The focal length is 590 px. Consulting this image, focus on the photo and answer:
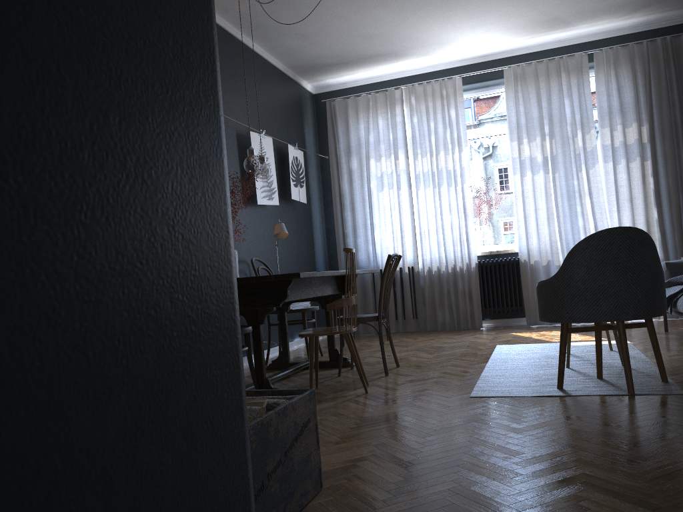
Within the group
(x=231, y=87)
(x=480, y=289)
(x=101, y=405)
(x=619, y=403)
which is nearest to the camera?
(x=101, y=405)

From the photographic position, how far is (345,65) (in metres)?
6.49

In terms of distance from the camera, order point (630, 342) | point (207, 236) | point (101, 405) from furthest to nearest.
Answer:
point (630, 342) → point (207, 236) → point (101, 405)

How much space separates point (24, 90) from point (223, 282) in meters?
0.57

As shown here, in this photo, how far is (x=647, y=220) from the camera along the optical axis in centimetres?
589

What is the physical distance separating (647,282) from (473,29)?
377 cm

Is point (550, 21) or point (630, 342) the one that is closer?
point (630, 342)

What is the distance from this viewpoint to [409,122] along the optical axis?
6.67m

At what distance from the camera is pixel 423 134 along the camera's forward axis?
6591 millimetres

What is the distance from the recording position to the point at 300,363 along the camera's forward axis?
4451 millimetres

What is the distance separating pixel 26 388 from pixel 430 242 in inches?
235

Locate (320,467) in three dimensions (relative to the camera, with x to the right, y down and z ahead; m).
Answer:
(-0.07, 0.65, 1.90)

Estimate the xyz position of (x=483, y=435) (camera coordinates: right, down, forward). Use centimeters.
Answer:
(57, 68, 237)

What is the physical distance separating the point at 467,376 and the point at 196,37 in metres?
2.91

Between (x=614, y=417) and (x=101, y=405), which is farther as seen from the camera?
(x=614, y=417)

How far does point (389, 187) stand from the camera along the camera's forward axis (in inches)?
266

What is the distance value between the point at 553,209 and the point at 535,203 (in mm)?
194

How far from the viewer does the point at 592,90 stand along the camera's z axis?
642cm

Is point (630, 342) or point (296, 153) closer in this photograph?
point (630, 342)

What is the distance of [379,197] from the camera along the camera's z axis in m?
6.78

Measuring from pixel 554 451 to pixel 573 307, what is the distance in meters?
1.05

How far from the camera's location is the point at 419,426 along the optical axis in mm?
2589

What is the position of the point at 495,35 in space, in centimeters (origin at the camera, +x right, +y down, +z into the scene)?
(157, -233, 600)
